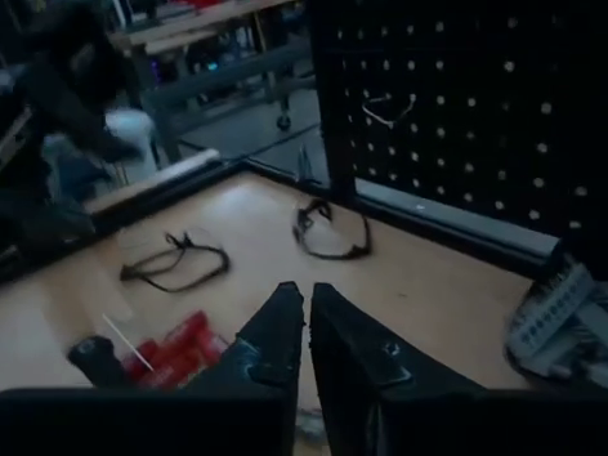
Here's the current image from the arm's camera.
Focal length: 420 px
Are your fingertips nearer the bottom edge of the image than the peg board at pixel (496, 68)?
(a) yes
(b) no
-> a
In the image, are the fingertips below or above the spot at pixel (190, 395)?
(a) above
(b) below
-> a
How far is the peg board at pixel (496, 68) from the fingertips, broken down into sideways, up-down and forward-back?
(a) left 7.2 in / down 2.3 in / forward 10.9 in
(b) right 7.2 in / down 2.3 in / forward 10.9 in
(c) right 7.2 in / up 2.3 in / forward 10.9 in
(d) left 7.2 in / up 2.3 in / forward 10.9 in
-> c
